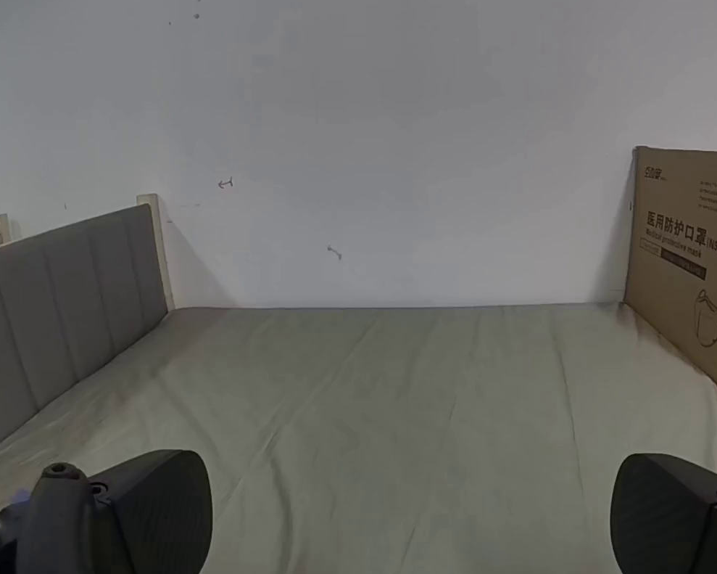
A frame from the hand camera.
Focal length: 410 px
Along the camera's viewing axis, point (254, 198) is 47.3 inches out.
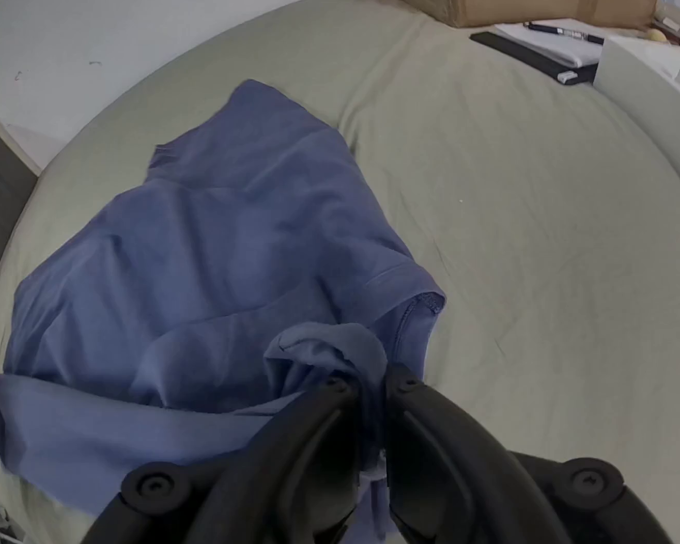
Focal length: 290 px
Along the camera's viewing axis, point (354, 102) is 9.6 inches out.
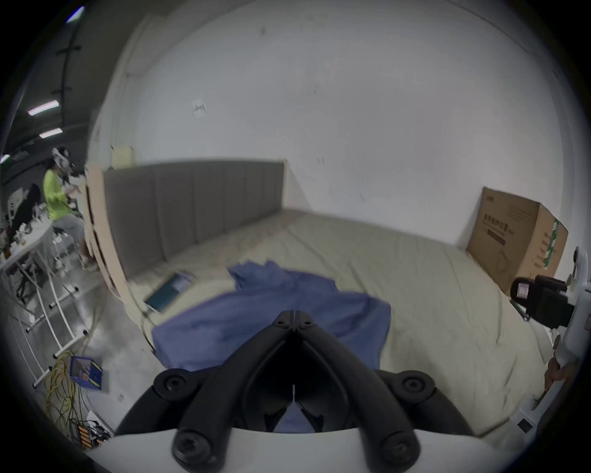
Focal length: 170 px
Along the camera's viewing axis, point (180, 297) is 15.1 inches out.
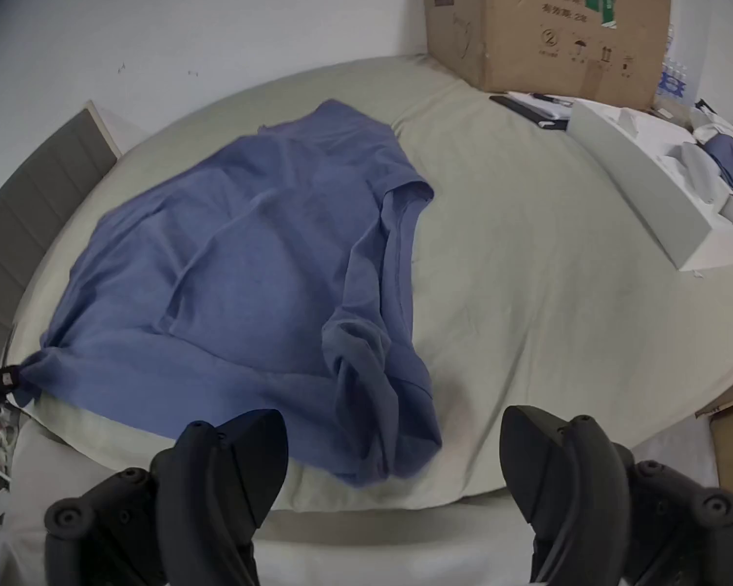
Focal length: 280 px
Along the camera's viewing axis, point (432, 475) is 4.8 inches out.
